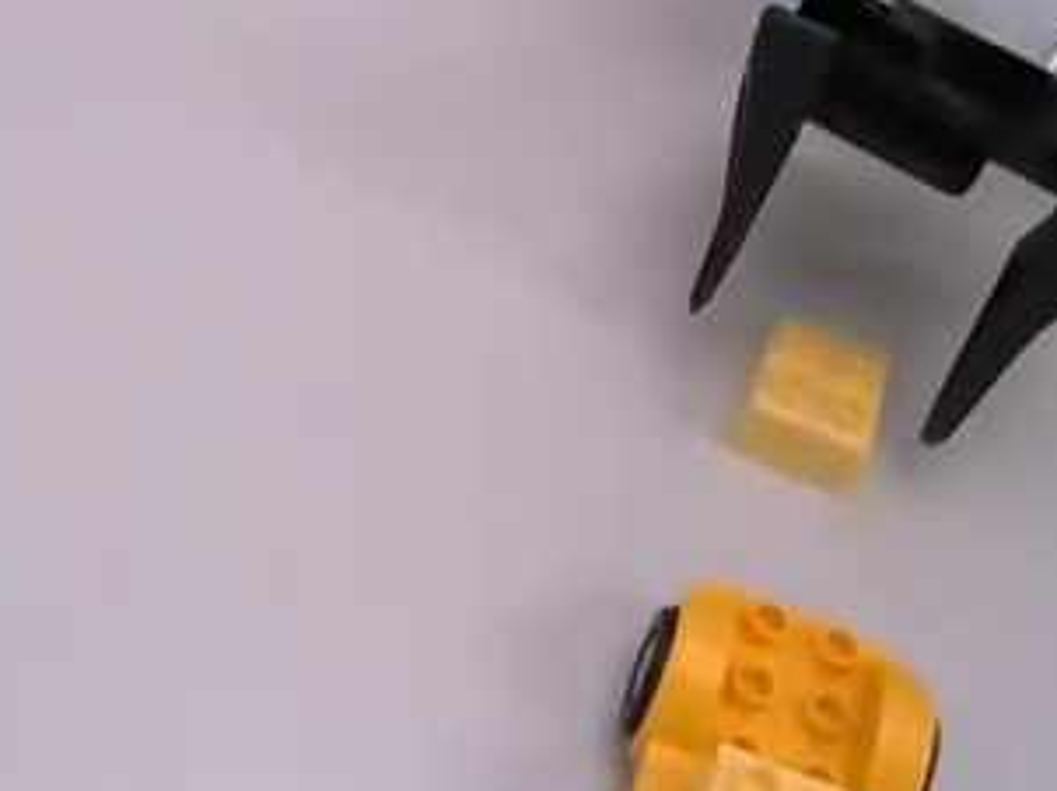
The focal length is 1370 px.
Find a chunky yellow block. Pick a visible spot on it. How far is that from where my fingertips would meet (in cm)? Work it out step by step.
Where the fingertips would meet: pixel (558, 722), depth: about 9.5 cm
Chunky yellow block: pixel (806, 421), depth: about 34.0 cm
Ahead = object depth - fingertip depth = 34.0 - 9.5 = 24.5 cm
Right of the fingertips: about 6.3 cm
Down from the fingertips: about 1.4 cm
Total distance = sqrt(ahead^2 + right^2 + down^2) = sqrt(24.5^2 + 6.3^2 + 1.4^2) = 25.3 cm
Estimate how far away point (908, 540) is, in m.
0.346
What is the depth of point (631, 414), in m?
0.354
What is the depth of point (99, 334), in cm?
33.5
